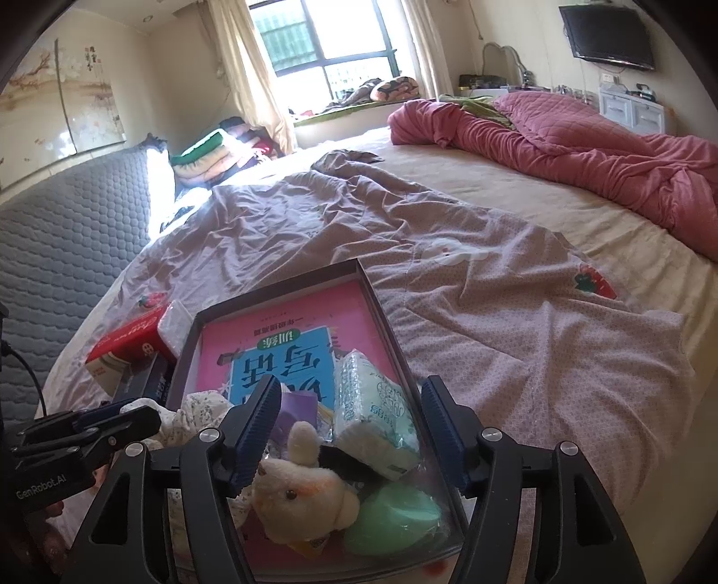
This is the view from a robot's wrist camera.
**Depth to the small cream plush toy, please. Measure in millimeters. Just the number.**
111

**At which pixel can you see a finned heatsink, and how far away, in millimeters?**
can't see any finned heatsink

